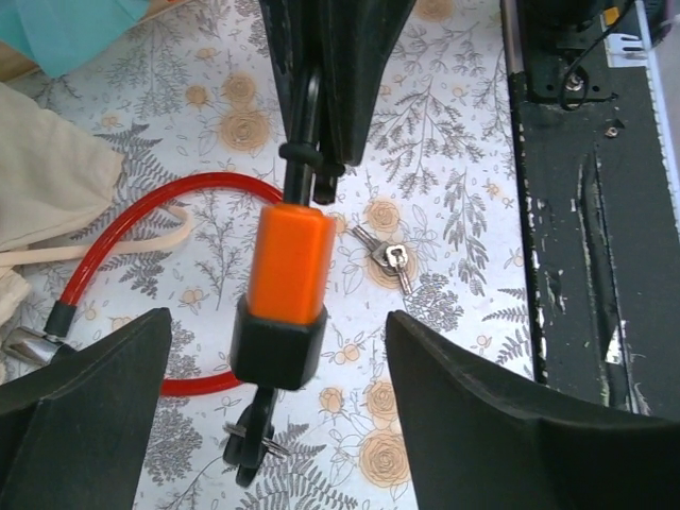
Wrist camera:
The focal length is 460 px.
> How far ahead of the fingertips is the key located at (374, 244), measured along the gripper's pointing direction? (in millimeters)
168 mm.
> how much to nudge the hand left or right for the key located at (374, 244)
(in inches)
3.0 in to the right.
